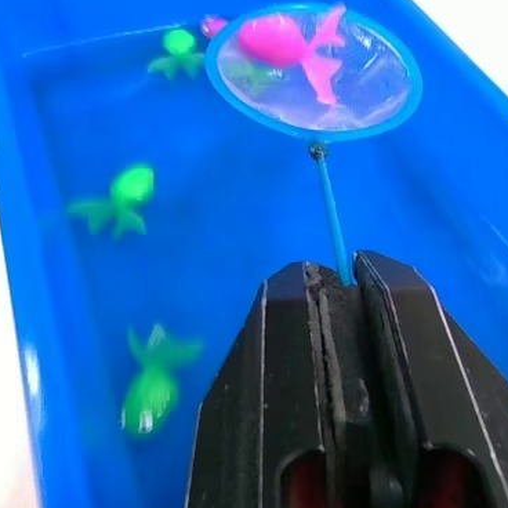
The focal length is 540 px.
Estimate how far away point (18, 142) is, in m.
0.183
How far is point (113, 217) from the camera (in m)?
0.230
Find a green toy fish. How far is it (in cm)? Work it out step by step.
Position in the image: (131, 189)
Opposite edges: (89, 228), (153, 190)
Span in pixels = √((153 - 89)² + (228 - 190)²) = 74 px
True span ≈ 3.1 cm
Distance from the camera = focal length × true span / span in pixels = 540 × 3.1 / 74 = 22.6 cm
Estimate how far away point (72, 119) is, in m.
0.267
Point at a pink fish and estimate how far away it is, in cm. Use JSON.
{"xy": [272, 40], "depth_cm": 18.9}
